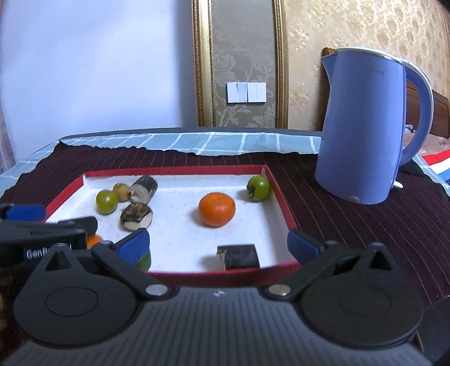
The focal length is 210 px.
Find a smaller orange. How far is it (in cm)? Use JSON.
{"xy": [216, 207], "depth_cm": 22.9}
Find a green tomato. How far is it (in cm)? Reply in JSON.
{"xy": [258, 186], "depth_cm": 27.0}
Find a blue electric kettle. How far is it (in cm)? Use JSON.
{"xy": [361, 151], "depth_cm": 24.3}
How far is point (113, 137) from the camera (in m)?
0.637
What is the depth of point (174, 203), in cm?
28.6
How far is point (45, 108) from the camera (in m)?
0.816
